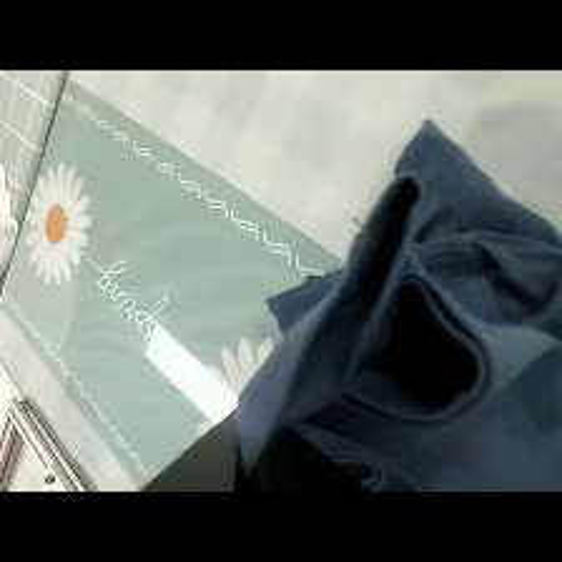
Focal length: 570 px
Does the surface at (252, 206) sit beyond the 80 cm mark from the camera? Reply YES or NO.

NO

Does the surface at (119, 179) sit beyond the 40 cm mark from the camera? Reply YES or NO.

YES

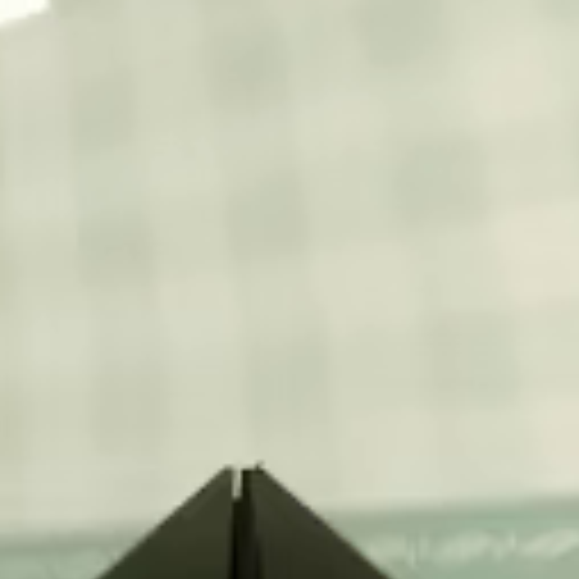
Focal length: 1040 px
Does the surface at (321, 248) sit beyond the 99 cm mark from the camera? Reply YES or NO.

NO

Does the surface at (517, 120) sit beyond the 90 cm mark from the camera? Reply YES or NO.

NO

